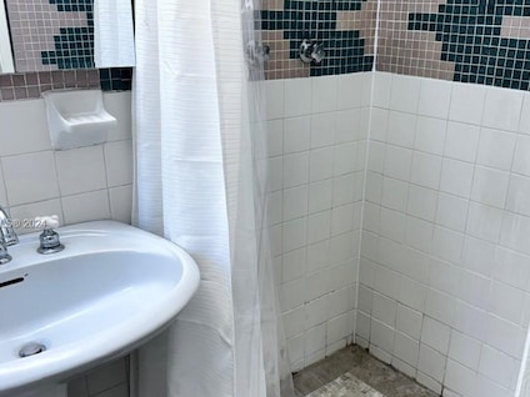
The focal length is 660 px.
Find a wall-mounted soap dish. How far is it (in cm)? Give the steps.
Position in the image: (76, 117)
Edges: (46, 109), (113, 126)
Size in pixels = sqrt((113 - 46)^2 + (126 - 109)^2) = 69 px
Actual size: about 15.0 cm
Depth = focal length * actual size / size in pixels = 660 * 15.0 / 69 = 143.5 cm
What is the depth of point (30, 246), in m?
1.414
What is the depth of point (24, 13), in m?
1.350
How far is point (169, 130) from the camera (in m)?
1.403
